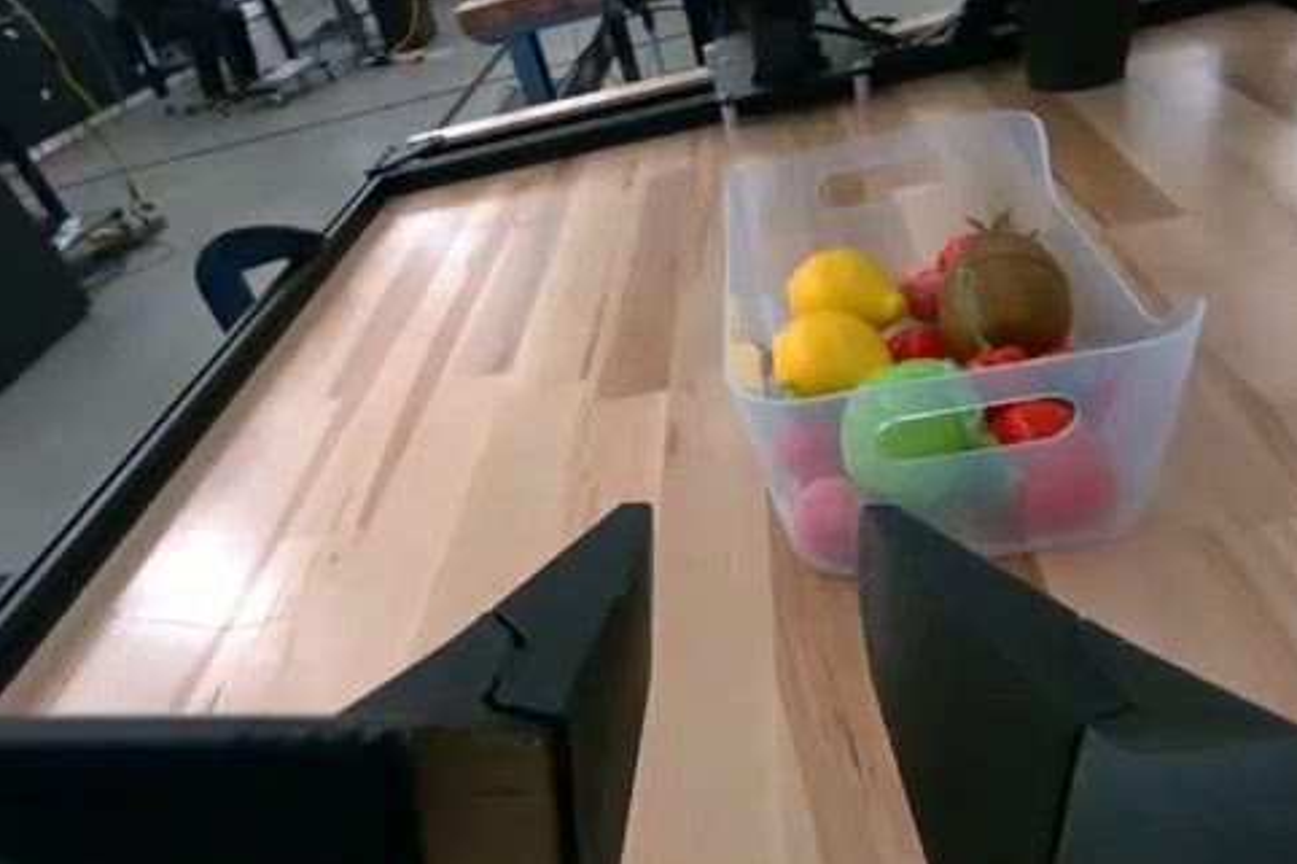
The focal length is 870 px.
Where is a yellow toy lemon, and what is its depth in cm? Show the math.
Position in the image: (838, 283)
Opposite edges: (791, 277), (897, 292)
Span in the image = √((897 − 791)² + (292 − 277)²) = 107 px
Physical span ≈ 4.6 cm
Depth = focal length × physical span / span in the image = 870 × 4.6 / 107 = 37.4 cm
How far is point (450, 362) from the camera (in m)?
0.483
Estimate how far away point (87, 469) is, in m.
2.240
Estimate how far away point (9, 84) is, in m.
3.245
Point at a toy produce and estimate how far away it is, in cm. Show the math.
Position in the image: (1005, 281)
Opposite edges: (945, 286), (1069, 286)
Span in the image = 1069 − 945 = 124 px
Physical span ≈ 4.5 cm
Depth = focal length × physical span / span in the image = 870 × 4.5 / 124 = 31.6 cm
